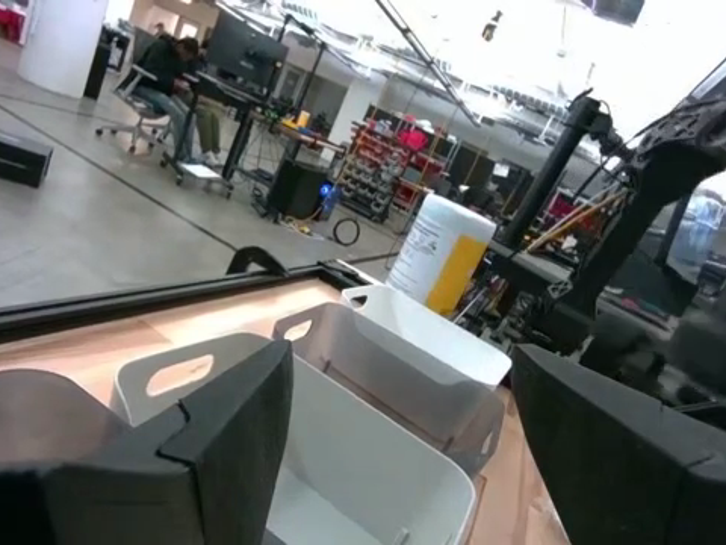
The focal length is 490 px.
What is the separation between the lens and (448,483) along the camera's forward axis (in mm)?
319

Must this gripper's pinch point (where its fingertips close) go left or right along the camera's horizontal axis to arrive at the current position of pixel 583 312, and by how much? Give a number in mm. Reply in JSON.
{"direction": "right", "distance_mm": 292}

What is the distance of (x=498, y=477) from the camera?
47.1 centimetres

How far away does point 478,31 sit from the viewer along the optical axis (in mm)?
4327

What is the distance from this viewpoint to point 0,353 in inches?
15.41

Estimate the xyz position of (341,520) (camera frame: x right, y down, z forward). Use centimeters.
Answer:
(-1.6, 18.0, 35.4)

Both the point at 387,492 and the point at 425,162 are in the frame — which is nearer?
the point at 387,492

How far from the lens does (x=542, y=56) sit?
421.4 cm

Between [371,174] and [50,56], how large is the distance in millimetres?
2957

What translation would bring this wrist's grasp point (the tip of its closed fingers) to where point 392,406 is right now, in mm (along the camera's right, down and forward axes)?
(19, 110, 365)

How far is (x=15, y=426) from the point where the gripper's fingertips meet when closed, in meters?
0.25

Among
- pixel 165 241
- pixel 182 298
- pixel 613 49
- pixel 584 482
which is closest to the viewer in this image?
pixel 584 482

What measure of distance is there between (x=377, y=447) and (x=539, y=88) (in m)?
4.56

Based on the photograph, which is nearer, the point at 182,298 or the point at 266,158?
the point at 182,298

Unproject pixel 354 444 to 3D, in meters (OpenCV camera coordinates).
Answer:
(-0.006, 0.123, 0.350)

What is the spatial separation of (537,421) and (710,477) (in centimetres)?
3.9

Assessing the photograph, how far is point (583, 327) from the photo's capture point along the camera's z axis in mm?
675

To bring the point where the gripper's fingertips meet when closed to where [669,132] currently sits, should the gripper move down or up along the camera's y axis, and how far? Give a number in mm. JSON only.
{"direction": "up", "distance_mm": 186}

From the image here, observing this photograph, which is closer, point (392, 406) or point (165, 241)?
point (392, 406)

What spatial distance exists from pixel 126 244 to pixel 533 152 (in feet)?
11.27

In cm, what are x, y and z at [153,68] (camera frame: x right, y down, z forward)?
(-165.3, -160.4, 384.6)

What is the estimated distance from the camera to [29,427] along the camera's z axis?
25.3 centimetres

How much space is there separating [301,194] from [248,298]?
3460 mm

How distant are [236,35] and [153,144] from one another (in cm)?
133.6

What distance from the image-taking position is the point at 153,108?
13.136ft

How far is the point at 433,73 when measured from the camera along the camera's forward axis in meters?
4.41

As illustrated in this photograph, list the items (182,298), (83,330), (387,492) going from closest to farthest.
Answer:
(387,492) < (83,330) < (182,298)
